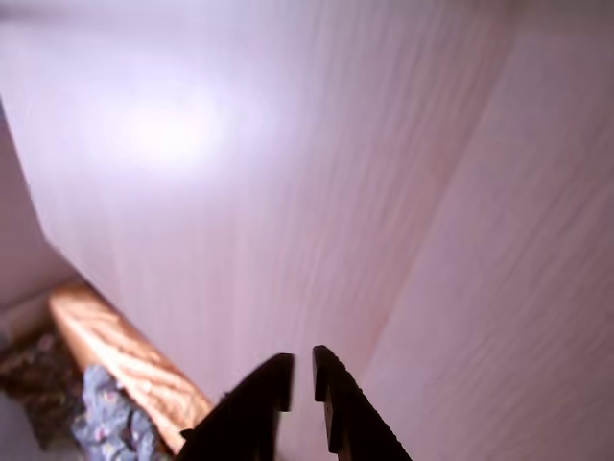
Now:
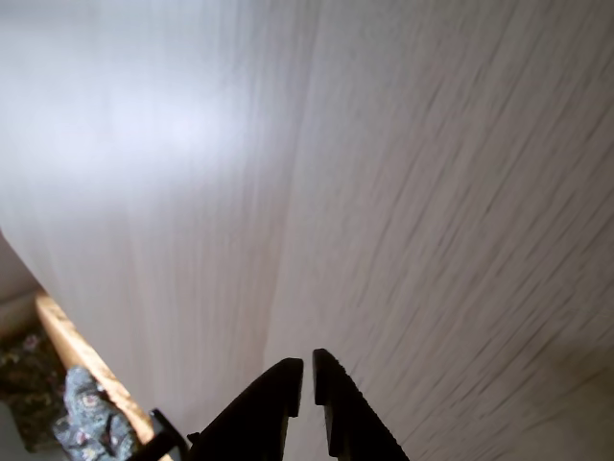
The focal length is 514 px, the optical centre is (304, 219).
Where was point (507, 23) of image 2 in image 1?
out of view
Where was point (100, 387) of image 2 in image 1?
[119, 384]
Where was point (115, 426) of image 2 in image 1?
[136, 422]
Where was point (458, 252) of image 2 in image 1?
out of view
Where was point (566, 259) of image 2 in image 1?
out of view
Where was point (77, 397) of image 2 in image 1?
[97, 393]
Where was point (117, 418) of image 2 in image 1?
[138, 413]
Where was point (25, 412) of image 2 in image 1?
[40, 411]
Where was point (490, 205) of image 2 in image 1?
out of view
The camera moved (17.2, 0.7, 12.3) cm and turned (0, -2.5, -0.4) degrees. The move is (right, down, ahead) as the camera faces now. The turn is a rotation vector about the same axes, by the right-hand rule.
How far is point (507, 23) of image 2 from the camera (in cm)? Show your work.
Same point in image 1: out of view, so can't triangulate
Depth ≈ 17.4 cm
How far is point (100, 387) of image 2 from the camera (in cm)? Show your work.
Same point in image 1: (119, 384)
Lens distortion: small
Without the rotation = (119, 384) rotated by (0, 2.5, 0.4) degrees = (143, 380)
Disparity in x = 143 - 100 = 43 px
Pixels from centre = 143 - 304 = -161 px
Depth = (focal length * move right - pixels from centre * move ahead) / disparity = (514 * 17.2 - (-161) * 12.3) / 43 = (8840.8 - (-1980.3)) / 43 = 10821.1 / 43 = 251.7 cm
